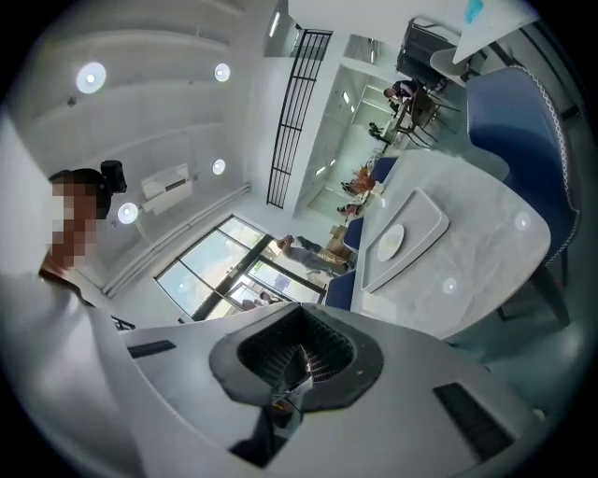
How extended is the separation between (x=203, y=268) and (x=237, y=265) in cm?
99.6

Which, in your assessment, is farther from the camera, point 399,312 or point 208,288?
point 208,288

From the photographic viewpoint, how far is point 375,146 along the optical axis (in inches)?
179.01

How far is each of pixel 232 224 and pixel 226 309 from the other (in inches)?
110.75

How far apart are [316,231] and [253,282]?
108.30 inches

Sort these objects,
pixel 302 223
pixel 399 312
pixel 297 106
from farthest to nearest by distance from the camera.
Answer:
pixel 302 223 > pixel 297 106 > pixel 399 312

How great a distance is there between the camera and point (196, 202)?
409.4cm

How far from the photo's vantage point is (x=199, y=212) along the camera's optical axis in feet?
12.82

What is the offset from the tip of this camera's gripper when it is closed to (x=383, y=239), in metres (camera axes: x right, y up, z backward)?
(0.361, 0.032, -0.447)

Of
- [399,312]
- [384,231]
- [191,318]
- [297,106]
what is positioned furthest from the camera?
[297,106]

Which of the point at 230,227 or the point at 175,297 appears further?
the point at 230,227

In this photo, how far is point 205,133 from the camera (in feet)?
10.52

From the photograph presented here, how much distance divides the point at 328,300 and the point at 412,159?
897 millimetres

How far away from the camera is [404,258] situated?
0.34m

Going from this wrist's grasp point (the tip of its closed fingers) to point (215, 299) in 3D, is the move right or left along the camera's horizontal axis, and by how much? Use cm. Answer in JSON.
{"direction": "left", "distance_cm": 213.3}

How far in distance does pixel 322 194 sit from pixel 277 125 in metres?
3.50

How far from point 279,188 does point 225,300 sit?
13.035 feet

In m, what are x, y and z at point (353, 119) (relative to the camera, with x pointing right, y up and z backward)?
(2.009, 4.390, -4.293)

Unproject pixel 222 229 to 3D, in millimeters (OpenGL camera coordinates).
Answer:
(-2636, 184, -4441)

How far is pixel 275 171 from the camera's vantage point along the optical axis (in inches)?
180.63

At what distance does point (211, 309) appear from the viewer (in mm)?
2868

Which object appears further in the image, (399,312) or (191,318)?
(191,318)

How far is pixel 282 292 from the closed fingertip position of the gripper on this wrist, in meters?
3.90

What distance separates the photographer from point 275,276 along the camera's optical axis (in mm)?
3914

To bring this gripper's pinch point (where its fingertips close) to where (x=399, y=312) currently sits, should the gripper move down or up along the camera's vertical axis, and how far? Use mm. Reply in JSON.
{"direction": "down", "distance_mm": 144}

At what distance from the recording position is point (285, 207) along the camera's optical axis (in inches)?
213.90

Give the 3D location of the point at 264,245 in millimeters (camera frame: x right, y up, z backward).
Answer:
(-1150, -337, -4462)
